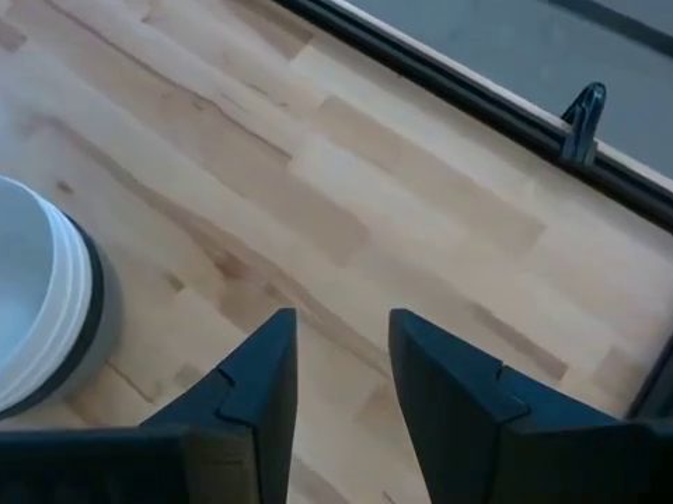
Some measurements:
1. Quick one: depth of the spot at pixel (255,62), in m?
~0.444m
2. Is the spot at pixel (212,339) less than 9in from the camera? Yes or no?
no
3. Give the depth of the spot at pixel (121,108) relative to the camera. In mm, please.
~433mm
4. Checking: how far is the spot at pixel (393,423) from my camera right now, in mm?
~342mm
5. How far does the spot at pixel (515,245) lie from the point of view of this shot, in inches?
~15.0in
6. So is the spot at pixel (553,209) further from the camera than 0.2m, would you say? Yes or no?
yes
